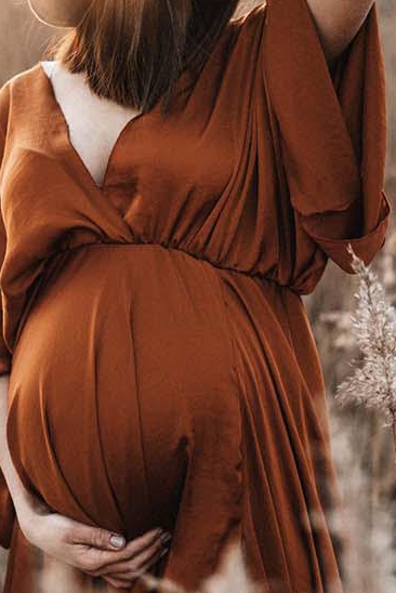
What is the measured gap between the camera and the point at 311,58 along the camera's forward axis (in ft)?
5.27

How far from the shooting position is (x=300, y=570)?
1.62m

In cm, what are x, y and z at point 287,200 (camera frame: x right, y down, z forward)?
(12, -13, 170)

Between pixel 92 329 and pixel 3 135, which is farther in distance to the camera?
pixel 3 135

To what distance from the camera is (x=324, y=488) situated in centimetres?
177

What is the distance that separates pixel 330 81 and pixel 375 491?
0.91 meters

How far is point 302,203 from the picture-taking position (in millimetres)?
1626

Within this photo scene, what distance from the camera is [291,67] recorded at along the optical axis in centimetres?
162

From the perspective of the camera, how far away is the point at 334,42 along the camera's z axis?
1.63 meters

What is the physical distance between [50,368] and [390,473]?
146 centimetres

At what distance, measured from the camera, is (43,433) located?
5.34 feet

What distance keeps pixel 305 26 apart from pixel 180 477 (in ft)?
2.02

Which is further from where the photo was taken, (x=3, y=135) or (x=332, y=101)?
(x=3, y=135)

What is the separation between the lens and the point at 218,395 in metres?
1.55

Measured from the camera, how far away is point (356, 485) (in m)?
1.66

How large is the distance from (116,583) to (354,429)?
3.23 feet

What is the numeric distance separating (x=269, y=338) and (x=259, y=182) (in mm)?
214

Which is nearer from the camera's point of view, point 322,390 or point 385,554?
point 385,554

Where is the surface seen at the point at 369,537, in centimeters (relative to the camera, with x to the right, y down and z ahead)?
(28, 40, 203)

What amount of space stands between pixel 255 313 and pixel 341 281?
1511 millimetres

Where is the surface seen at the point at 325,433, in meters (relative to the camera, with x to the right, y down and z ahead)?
(0.18, 0.20, 1.76)
